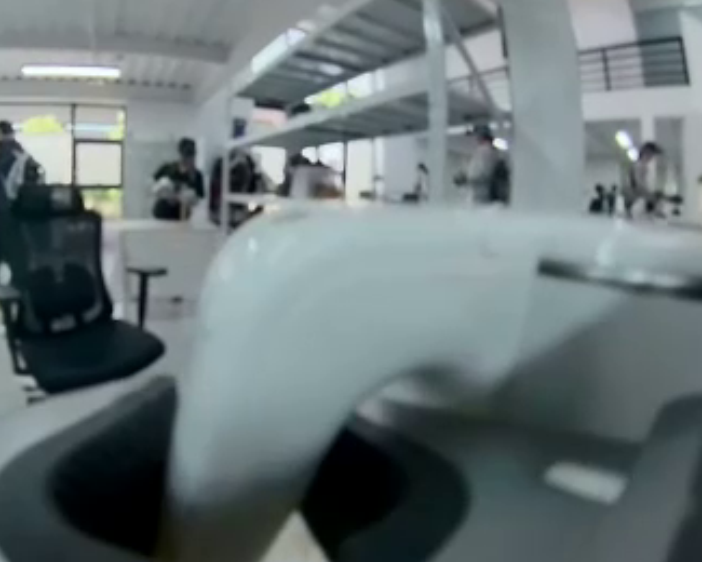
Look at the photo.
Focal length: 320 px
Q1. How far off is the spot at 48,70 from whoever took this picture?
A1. Approximately 80.0 in.

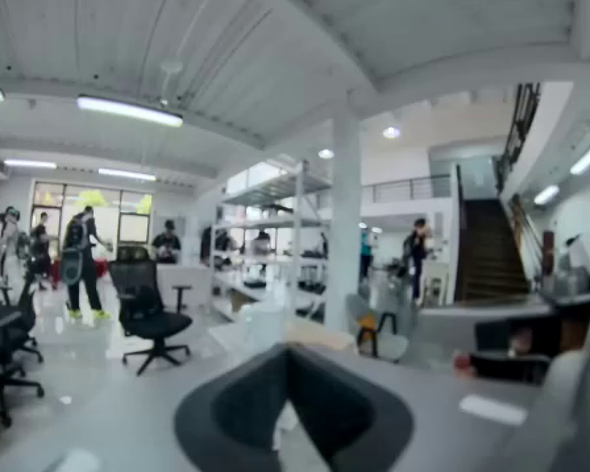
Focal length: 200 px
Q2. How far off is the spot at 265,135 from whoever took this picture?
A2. Approximately 116.2 in.

